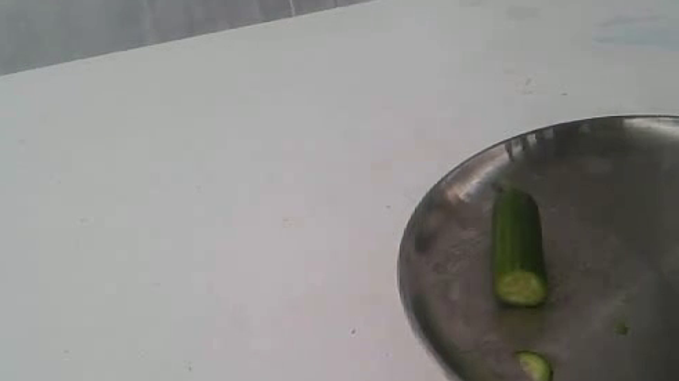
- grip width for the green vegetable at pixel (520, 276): 2.5 centimetres.
